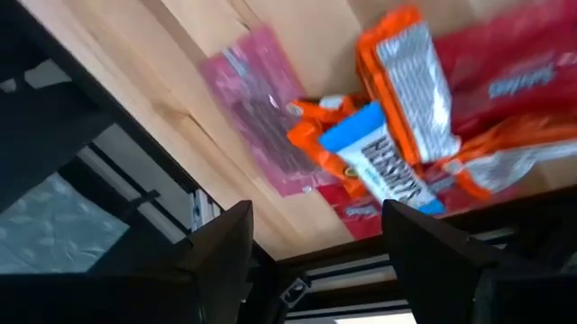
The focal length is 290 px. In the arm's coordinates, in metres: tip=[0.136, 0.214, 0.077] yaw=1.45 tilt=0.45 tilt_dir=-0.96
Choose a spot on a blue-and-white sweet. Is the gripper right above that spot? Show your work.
Blue-and-white sweet: pixel (379, 171)
Going straight down, the gripper lands at: (350, 140)
Offset right in the picture ≈ 0.017 m
Offset up in the picture ≈ -0.020 m
Picture right, in the arm's axes = (cos(yaw), sin(yaw)) = (cos(1.45), sin(1.45)) = (0.121, 0.993)
Picture up, in the arm's axes = (-sin(yaw), cos(yaw)) = (-0.993, 0.121)
Move = offset right · picture right + offset up · picture up = 0.017 · (0.121, 0.993) + (-0.020) · (-0.993, 0.121) = (0.022, 0.014) m
New position = tip + move = (0.136, 0.214) + (0.022, 0.014) = (0.158, 0.228) m
Length of the move = √(0.022² + 0.014²) = 0.026 m
Lined up (within 0.02 m)? 0.026 ≥ 0.02, so no
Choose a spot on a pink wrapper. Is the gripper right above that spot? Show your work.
Pink wrapper: pixel (261, 107)
Going straight down, the gripper lands at: (350, 140)
Offset right in the picture ≈ -0.064 m
Offset up in the picture ≈ -0.008 m, after correcting for the viewing angle (in raw pixels, the point is above the landing spot)
Picture right, in the arm's axes = (cos(yaw), sin(yaw)) = (cos(1.45), sin(1.45)) = (0.121, 0.993)
Picture up, in the arm's axes = (-sin(yaw), cos(yaw)) = (-0.993, 0.121)
Move = offset right · picture right + offset up · picture up = -0.064 · (0.121, 0.993) + (-0.008) · (-0.993, 0.121) = (0.000, -0.065) m
New position = tip + move = (0.136, 0.214) + (0.000, -0.065) = (0.136, 0.149) m
Length of the move = √(0.000² + (-0.065)²) = 0.065 m
Lined up (within 0.02 m)? 0.065 ≥ 0.02, so no
